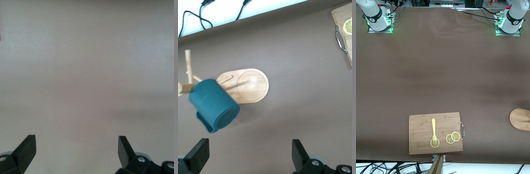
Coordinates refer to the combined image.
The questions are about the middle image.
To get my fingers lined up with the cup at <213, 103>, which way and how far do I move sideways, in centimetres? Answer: left by 9.2
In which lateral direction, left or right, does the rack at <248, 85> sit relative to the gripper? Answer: left
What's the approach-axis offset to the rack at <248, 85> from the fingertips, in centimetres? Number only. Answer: 39.7
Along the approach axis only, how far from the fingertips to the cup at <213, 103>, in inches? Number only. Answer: 5.8
